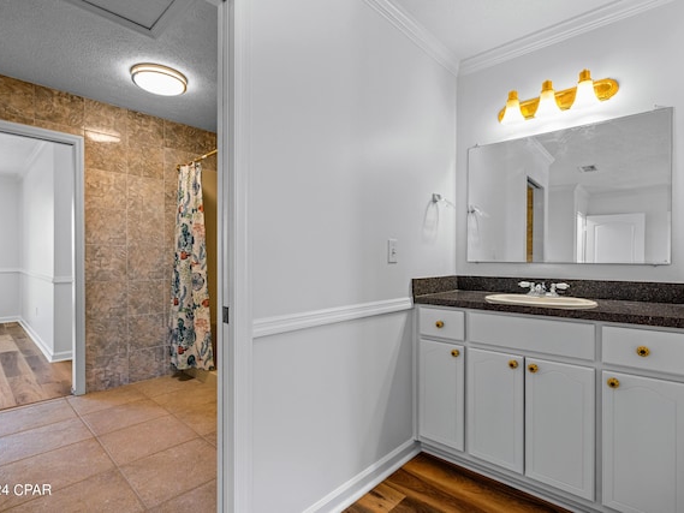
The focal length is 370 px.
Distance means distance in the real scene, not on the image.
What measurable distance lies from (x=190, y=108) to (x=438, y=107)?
2.12 metres

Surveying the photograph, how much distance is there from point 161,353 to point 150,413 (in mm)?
861

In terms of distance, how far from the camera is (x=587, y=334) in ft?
5.00

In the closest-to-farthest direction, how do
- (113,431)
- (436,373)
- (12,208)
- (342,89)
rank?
(342,89) < (436,373) < (113,431) < (12,208)

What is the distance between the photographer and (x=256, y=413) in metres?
1.32

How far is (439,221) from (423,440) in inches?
50.4

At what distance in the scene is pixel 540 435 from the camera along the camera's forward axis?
1639mm

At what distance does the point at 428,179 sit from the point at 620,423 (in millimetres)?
1489

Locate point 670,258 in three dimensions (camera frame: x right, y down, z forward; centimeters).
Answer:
(160, 1, 176)

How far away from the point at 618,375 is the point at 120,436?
8.85 ft

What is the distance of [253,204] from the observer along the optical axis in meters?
1.31

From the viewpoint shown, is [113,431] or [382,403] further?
[113,431]

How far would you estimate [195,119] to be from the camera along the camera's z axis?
3.42m

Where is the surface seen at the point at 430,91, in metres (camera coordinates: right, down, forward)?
(0.55, -1.01, 2.24)

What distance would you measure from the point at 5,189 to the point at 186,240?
4902 millimetres

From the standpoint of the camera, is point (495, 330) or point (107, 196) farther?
point (107, 196)

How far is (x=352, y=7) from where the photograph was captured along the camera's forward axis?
5.64ft

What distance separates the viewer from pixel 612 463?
1.46 m

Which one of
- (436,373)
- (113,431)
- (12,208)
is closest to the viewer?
(436,373)

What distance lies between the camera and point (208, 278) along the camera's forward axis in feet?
11.6

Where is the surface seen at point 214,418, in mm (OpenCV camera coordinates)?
(-884, 1128, 2579)

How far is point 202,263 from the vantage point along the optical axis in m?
3.24

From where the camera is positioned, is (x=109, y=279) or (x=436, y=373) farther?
(x=109, y=279)
